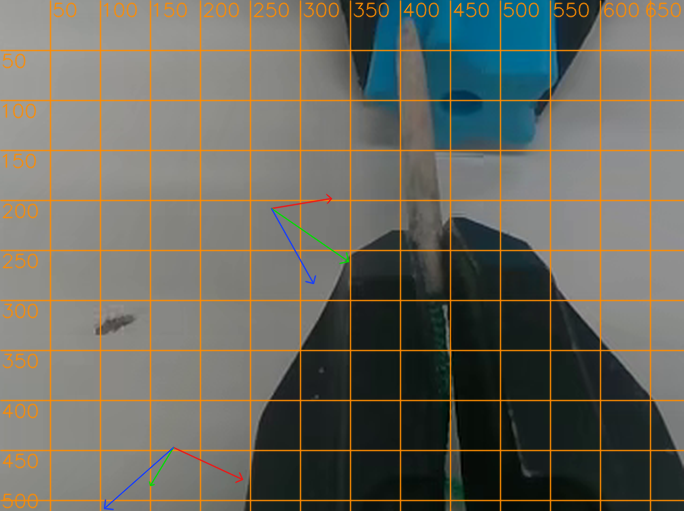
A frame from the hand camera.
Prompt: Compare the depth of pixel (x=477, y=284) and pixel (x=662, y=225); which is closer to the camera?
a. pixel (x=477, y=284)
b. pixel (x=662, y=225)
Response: a

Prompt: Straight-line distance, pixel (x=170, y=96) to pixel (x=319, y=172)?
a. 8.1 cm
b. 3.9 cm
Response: b

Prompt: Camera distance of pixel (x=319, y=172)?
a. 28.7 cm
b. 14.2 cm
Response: b

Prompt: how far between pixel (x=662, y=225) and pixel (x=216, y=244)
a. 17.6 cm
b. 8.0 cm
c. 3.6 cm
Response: b

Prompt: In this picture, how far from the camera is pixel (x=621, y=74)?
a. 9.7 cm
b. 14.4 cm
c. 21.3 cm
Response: b

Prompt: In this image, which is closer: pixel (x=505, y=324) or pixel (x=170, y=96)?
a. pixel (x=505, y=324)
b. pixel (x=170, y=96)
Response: a

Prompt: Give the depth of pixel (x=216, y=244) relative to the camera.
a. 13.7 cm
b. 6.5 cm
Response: a

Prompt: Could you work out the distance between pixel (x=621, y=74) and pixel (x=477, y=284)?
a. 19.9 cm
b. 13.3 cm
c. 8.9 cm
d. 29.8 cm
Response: c

